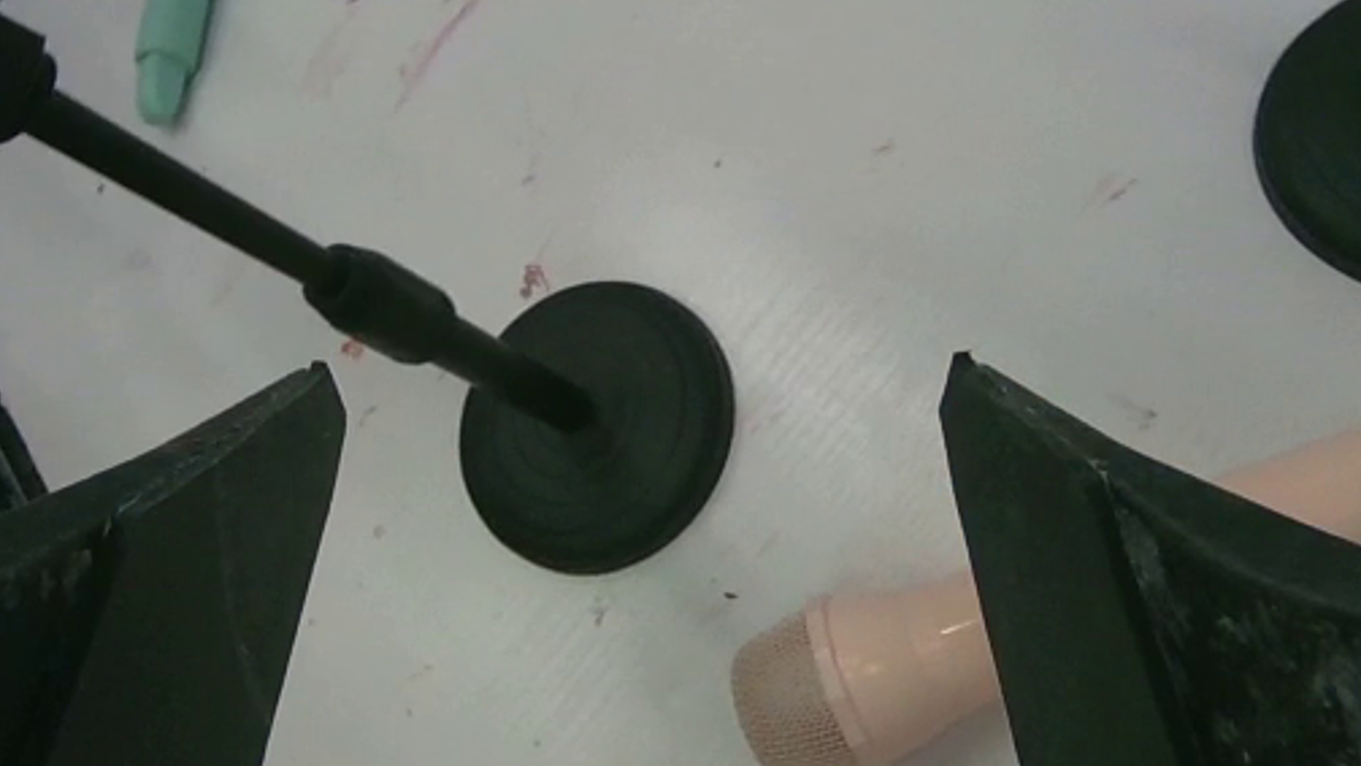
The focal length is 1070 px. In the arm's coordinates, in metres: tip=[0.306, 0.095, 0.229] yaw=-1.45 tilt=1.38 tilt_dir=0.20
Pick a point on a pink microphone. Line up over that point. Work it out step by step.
Pink microphone: at (859, 678)
Where the gripper would land: (914, 598)
Offset right in the picture ≈ -0.015 m
Offset up in the picture ≈ -0.020 m
Picture right, in the arm's axes = (cos(yaw), sin(yaw)) = (cos(-1.45), sin(-1.45)) = (0.121, -0.993)
Picture up, in the arm's axes = (-sin(yaw), cos(yaw)) = (0.993, 0.121)
Move = offset right × picture right + offset up × picture up = -0.015 × (0.121, -0.993) + (-0.020) × (0.993, 0.121) = (-0.022, 0.012) m
Target = tip + move = (0.306, 0.095) + (-0.022, 0.012) = (0.284, 0.107) m
Length of the move = √((-0.022)² + 0.012²) = 0.025 m
Lined up already (within 0.02 m)? 0.025 ≥ 0.02, so no
